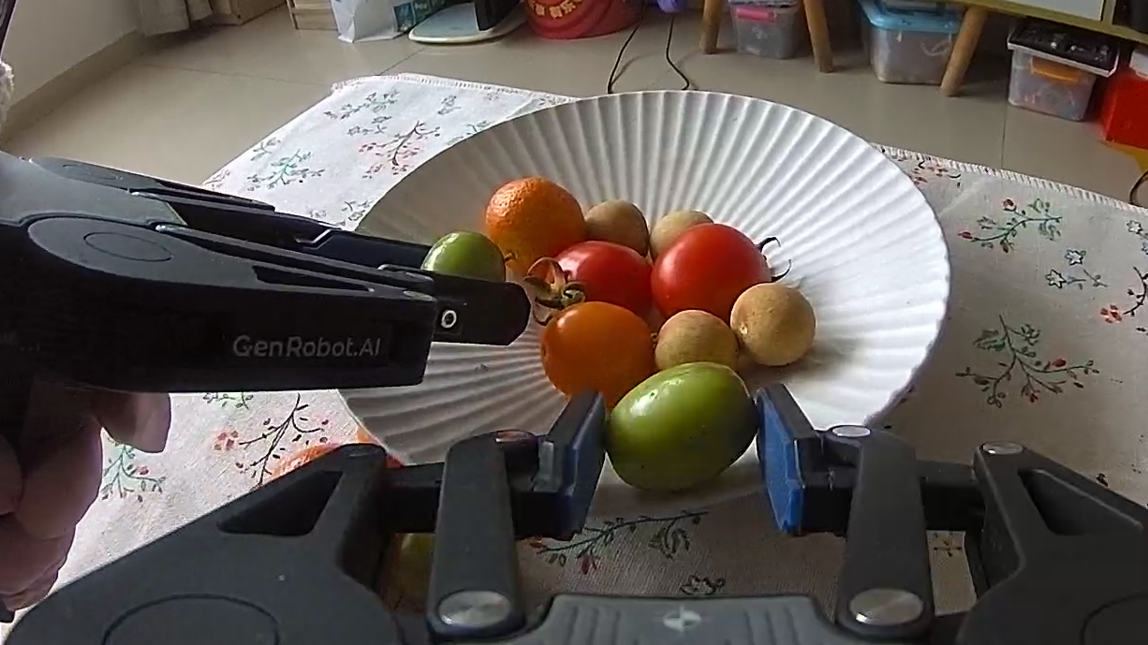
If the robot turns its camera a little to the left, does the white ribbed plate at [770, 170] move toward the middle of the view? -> no
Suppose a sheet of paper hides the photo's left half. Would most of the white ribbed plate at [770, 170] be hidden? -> no
